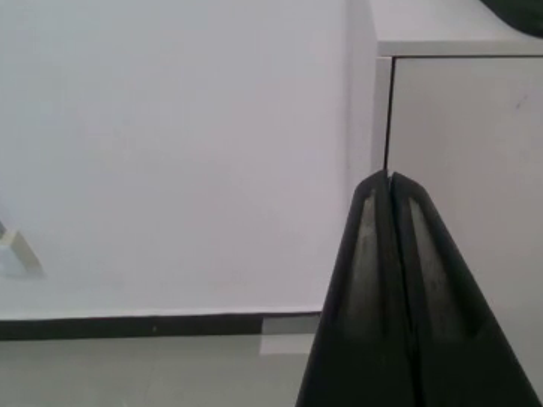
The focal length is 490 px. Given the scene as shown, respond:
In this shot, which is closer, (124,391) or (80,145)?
(80,145)

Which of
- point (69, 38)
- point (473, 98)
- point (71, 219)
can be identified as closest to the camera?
point (473, 98)

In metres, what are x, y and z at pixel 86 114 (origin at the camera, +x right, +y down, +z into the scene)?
(-0.215, -0.105, 0.617)

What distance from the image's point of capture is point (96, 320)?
2.956ft

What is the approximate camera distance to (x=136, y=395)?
865 millimetres

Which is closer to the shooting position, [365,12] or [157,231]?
[365,12]

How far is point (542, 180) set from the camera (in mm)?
306

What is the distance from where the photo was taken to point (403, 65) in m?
0.254

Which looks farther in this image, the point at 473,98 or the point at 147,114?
the point at 147,114

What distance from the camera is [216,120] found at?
0.607 meters

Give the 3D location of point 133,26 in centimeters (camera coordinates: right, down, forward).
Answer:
(-14.1, -18.5, 54.0)

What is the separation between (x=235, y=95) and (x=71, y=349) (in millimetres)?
612

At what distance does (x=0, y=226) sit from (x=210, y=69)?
408 mm

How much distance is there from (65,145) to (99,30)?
6.63 inches

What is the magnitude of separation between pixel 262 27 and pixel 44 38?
230 millimetres

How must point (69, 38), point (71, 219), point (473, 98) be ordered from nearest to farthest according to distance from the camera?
point (473, 98) < point (69, 38) < point (71, 219)

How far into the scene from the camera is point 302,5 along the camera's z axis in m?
0.504

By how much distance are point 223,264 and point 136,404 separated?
293mm

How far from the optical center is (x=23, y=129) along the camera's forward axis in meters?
0.639

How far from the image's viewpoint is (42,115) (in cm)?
62.3

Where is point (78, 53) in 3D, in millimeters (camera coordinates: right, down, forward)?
(-205, -162, 565)

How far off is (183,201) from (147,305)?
10.58 inches

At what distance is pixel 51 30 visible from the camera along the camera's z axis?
0.551m
